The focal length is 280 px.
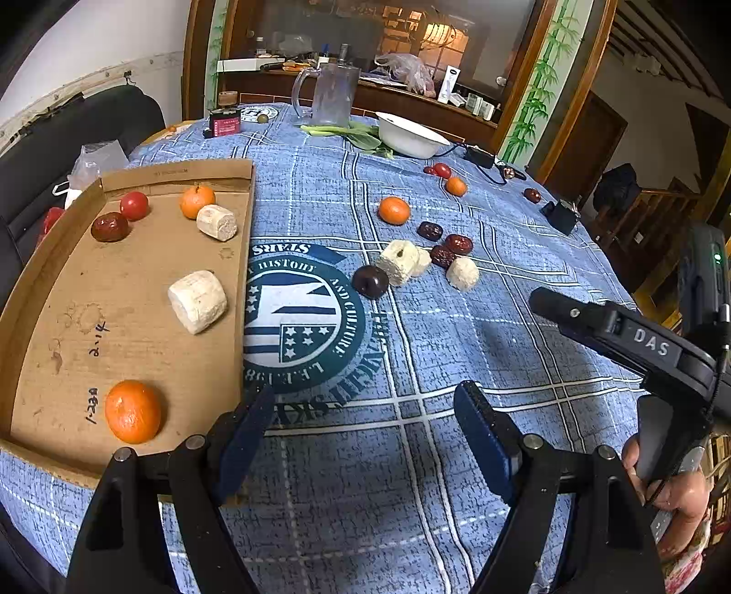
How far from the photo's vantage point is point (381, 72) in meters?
0.884

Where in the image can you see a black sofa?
(50, 137)

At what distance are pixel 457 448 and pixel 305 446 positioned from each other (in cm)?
8.9

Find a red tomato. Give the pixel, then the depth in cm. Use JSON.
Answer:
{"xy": [134, 204], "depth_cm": 19.3}

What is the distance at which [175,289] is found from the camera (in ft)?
0.467

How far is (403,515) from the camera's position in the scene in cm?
12.0

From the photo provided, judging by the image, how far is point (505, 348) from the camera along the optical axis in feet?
0.713

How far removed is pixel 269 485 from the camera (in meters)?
0.119

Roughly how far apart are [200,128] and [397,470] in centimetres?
61.6

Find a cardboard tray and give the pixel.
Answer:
[60, 320]

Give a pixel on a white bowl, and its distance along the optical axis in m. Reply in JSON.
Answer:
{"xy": [411, 137], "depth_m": 0.417}

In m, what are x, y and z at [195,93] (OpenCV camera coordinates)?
(-0.880, -1.116, 0.937)

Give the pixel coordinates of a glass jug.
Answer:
[334,94]

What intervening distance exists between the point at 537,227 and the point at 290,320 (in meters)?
0.447

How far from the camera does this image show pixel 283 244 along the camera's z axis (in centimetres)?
23.9

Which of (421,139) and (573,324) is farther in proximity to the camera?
(421,139)

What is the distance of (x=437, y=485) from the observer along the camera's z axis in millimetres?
134

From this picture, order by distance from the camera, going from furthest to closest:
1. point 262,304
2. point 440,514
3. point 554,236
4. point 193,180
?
point 554,236 > point 193,180 > point 262,304 > point 440,514

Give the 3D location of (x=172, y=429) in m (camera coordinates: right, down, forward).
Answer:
(-0.105, 0.066, 0.117)

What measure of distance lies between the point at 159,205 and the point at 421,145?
1.378 feet

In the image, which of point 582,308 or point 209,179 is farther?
point 209,179

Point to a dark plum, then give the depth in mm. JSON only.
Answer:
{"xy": [370, 281], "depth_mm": 209}

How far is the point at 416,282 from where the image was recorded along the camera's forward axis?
0.245m
